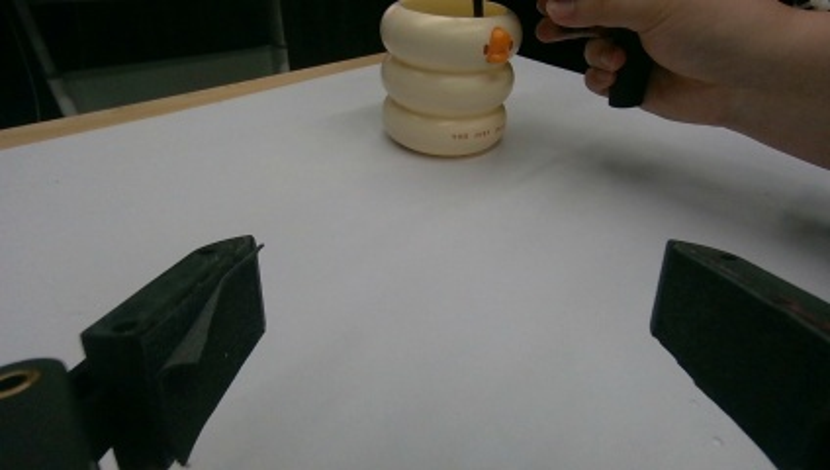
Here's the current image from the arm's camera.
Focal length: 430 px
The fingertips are 8 cm off the table.
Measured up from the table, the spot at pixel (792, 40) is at 11 cm.
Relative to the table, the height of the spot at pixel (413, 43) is 8 cm.
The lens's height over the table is 16 cm.
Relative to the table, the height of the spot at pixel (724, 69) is 9 cm.
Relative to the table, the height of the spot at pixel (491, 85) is 6 cm.
